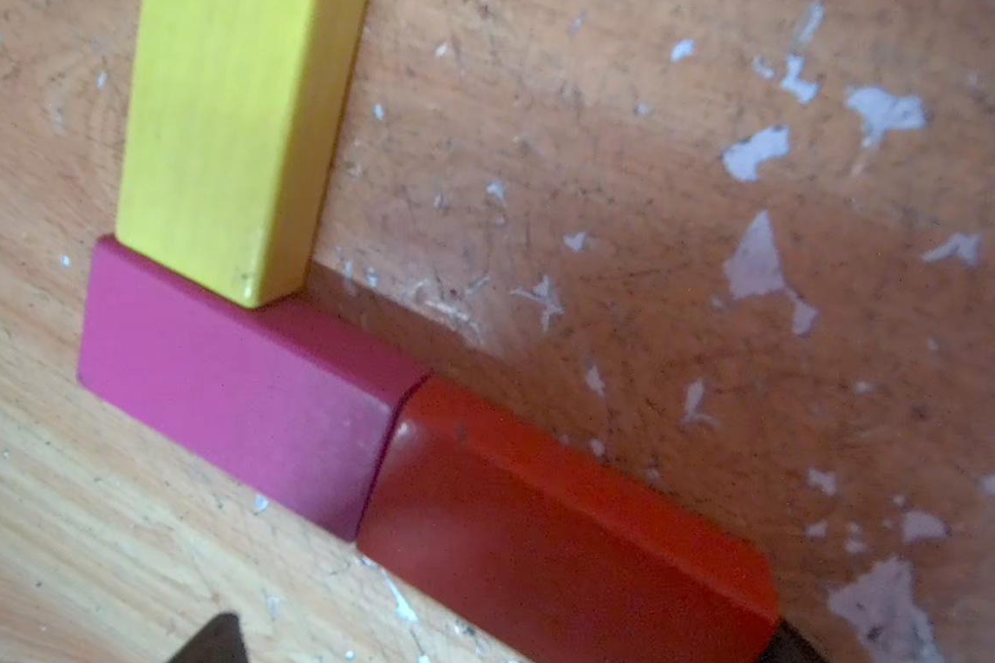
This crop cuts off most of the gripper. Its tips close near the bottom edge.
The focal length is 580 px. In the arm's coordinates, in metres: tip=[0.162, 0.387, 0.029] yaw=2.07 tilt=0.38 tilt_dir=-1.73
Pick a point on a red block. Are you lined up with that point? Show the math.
Red block: pixel (567, 568)
Spot straight below the gripper: (495, 643)
Offset right in the picture ≈ 0.011 m
Offset up in the picture ≈ 0.017 m
Picture right, in the arm's axes = (cos(yaw), sin(yaw)) = (cos(2.07), sin(2.07)) = (-0.479, 0.878)
Picture up, in the arm's axes = (-sin(yaw), cos(yaw)) = (-0.878, -0.479)
Move = offset right · picture right + offset up · picture up = 0.011 · (-0.479, 0.878) + 0.017 · (-0.878, -0.479) = (-0.020, 0.002) m
New position = tip + move = (0.162, 0.387) + (-0.020, 0.002) = (0.142, 0.389) m
Distance to move = √((-0.020)² + 0.002²) = 0.02010 m
Lined up (within 0.02 m)? 0.02010 ≥ 0.02, so no
